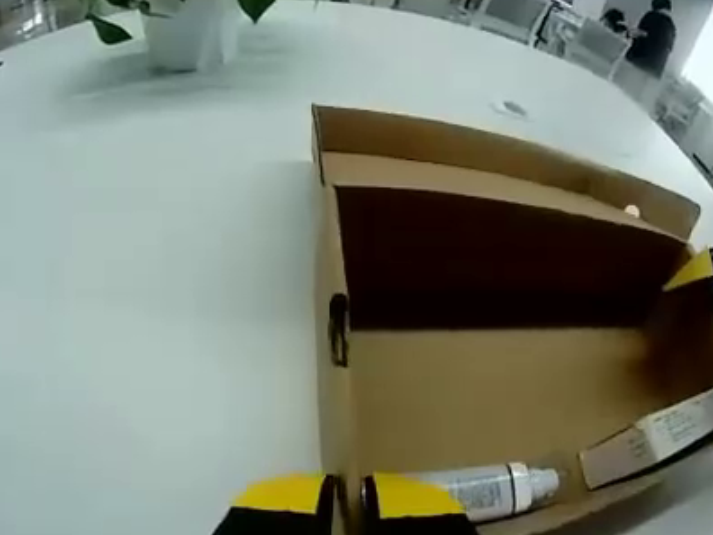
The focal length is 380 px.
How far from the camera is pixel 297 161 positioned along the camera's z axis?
331 millimetres

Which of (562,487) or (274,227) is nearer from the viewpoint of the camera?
(562,487)

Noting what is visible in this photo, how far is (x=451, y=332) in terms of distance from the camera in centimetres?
23.5

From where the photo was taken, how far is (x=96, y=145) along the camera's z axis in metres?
0.322

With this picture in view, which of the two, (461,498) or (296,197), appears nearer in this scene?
(461,498)

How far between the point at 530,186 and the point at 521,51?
0.774m

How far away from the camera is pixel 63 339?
0.625 ft

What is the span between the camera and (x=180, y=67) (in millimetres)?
443

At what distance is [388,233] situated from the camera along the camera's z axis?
190 millimetres

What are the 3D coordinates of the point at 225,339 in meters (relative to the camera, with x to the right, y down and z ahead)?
(-0.077, 0.042, 0.213)

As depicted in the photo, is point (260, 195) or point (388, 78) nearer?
point (260, 195)

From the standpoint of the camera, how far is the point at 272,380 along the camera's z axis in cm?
20.2

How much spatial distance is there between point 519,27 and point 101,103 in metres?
2.633

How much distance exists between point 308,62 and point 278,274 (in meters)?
0.398

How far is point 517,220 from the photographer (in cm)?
19.3

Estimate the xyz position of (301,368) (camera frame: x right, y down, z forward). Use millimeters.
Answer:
(-31, 57, 209)

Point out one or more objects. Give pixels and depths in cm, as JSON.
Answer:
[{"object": "white bottle", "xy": [478, 492], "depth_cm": 14.8}, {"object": "shoe box", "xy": [514, 316], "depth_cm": 25.2}, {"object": "broad white tabletop", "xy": [63, 244], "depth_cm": 23.7}, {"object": "flat white carton", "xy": [658, 438], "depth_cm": 13.9}]

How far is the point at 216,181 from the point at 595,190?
14.67 inches
